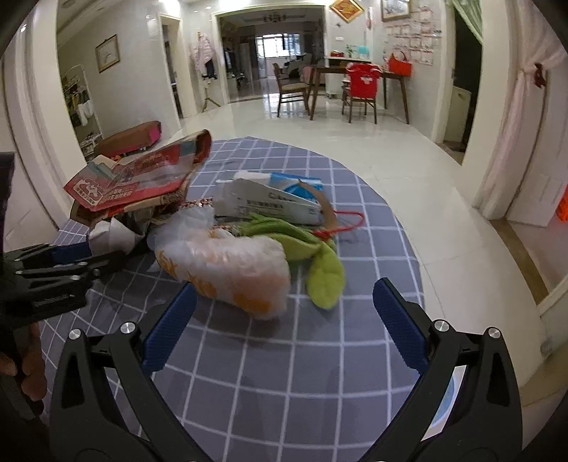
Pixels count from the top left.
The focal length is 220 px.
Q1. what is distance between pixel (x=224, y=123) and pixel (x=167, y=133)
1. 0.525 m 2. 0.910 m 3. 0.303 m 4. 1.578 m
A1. 2

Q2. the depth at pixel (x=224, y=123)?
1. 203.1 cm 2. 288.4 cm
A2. 2

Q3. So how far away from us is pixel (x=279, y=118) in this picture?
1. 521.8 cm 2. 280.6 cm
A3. 2

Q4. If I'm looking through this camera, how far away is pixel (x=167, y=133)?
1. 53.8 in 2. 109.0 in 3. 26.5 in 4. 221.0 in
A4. 2

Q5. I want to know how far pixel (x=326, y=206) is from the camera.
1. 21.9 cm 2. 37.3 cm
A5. 1

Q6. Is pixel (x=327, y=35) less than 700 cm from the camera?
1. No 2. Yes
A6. 2

